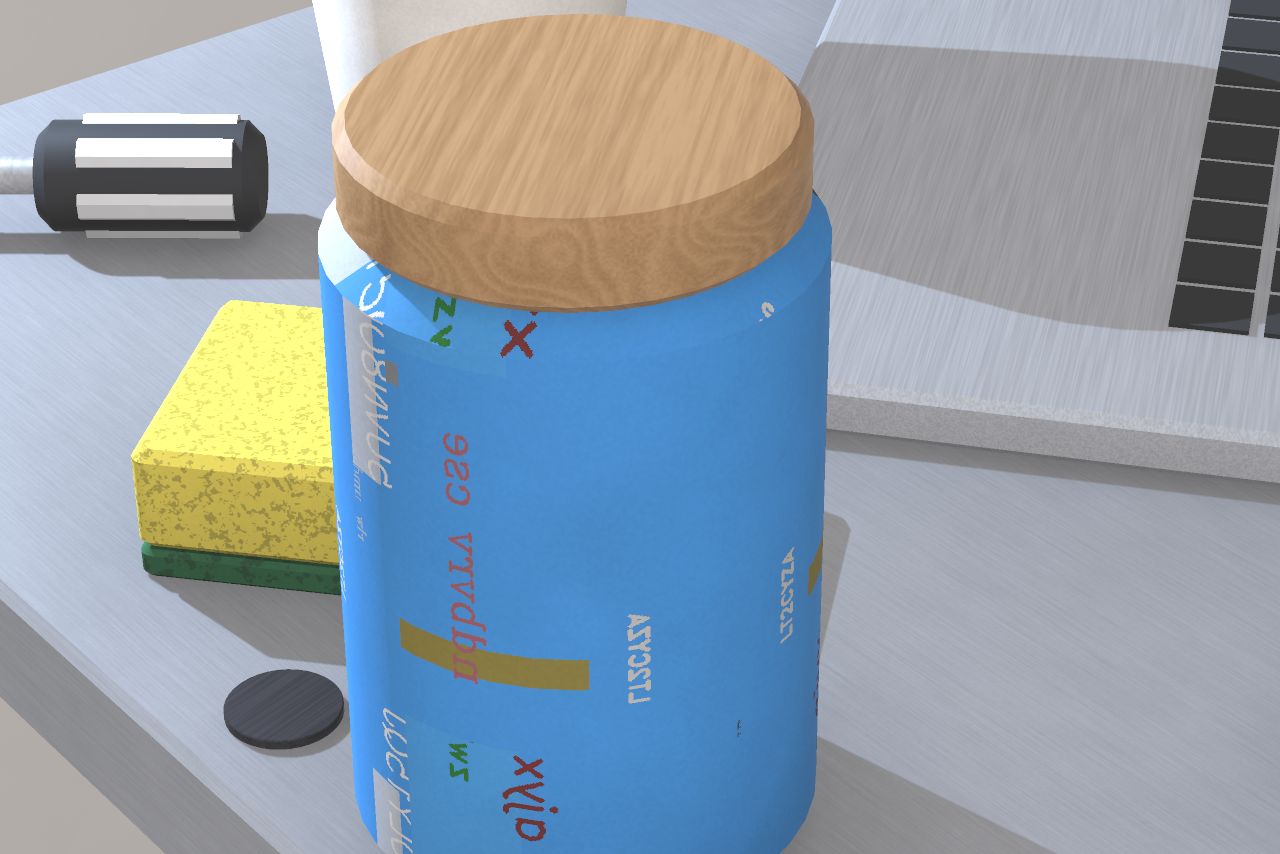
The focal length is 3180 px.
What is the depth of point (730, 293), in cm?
45.1
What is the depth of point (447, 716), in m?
0.48
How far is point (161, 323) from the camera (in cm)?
66.8
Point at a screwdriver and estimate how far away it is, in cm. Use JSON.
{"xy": [146, 175], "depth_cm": 68.4}
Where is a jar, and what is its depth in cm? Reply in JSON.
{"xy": [578, 439], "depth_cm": 44.9}
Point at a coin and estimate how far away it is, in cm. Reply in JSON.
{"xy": [283, 709], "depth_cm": 55.1}
